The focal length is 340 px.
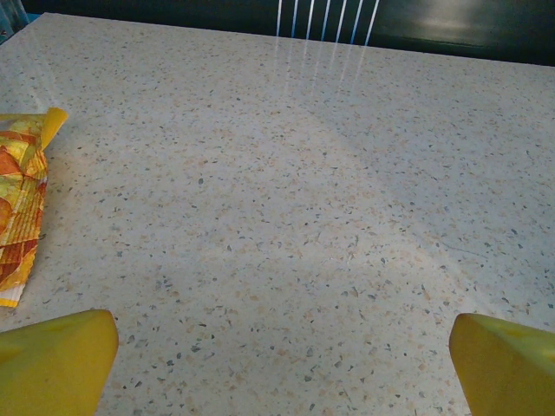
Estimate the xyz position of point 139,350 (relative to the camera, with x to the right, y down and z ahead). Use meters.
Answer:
(-0.063, 0.066, 0.153)

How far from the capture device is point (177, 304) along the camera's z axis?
6.68 inches

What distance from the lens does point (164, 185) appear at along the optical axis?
222 mm

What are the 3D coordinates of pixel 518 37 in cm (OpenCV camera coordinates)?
(29.6, -20.9, 41.0)

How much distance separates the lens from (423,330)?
0.564 feet

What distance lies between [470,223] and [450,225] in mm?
16

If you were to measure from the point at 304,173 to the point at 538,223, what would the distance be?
0.164 meters

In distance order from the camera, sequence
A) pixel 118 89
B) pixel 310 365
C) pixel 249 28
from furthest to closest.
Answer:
pixel 249 28
pixel 118 89
pixel 310 365

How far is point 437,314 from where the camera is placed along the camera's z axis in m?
0.178

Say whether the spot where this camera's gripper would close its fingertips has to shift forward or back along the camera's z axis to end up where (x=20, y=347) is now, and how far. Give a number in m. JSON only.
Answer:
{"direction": "back", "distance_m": 0.023}

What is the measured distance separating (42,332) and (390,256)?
173 mm

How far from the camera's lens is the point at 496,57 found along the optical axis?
0.428 meters

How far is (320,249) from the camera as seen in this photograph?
20.0 cm

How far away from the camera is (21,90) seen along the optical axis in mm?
279

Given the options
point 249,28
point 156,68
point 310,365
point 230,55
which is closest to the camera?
point 310,365

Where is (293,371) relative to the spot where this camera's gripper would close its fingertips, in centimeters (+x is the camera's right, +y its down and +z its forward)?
(0.6, 4.1, 6.1)

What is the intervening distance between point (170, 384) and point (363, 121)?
0.793ft

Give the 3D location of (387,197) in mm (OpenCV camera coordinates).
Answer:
(76, -7, 233)

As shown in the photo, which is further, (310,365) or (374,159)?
(374,159)

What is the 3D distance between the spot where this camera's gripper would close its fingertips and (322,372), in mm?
77

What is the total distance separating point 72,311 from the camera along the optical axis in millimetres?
162

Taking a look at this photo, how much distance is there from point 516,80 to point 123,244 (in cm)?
43.0

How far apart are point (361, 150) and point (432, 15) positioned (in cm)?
25.3

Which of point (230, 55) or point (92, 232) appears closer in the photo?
point (92, 232)

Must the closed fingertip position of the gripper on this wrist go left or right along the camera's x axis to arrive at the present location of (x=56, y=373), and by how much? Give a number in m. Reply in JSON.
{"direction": "left", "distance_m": 0.048}

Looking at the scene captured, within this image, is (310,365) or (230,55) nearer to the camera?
(310,365)

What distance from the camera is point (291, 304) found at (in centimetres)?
17.5
